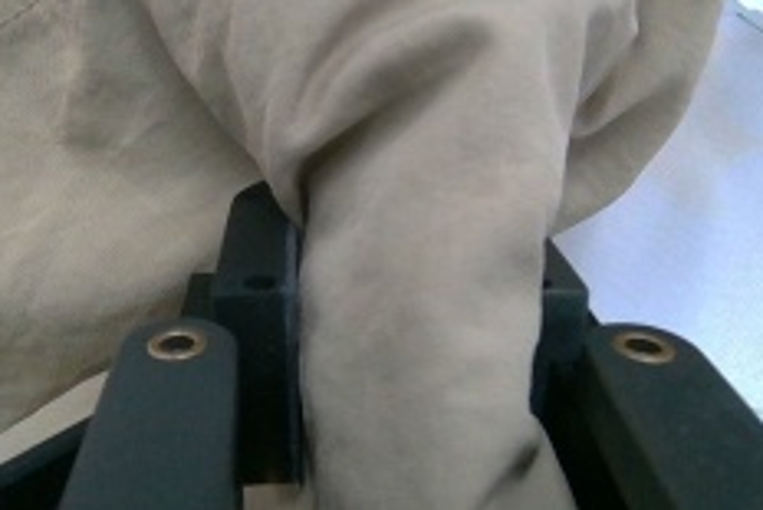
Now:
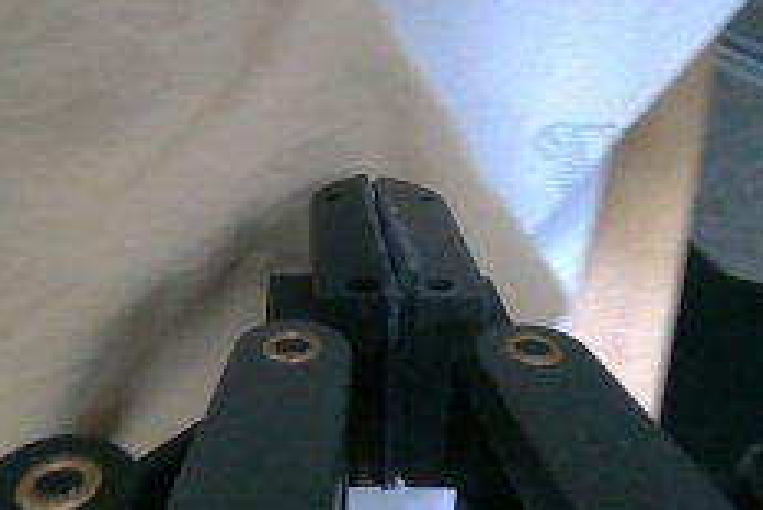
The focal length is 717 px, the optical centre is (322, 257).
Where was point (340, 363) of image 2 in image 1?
on the gripper
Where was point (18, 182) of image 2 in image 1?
hidden
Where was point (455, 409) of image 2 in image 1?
on the gripper
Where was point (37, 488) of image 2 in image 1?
on the gripper
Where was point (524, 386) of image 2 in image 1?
on the gripper
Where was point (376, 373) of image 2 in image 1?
on the gripper
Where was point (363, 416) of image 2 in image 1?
on the gripper
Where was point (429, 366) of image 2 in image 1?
on the gripper
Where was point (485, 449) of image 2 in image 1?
on the gripper
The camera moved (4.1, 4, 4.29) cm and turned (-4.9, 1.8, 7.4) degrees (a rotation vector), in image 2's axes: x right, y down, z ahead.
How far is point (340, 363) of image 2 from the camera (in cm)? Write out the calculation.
Same point in image 1: it moves with the camera, so can't triangulate
Depth by eye ≈ 7.2 cm
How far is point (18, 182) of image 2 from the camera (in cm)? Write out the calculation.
Same point in image 1: hidden, so can't triangulate
Depth by eye ≈ 11.4 cm
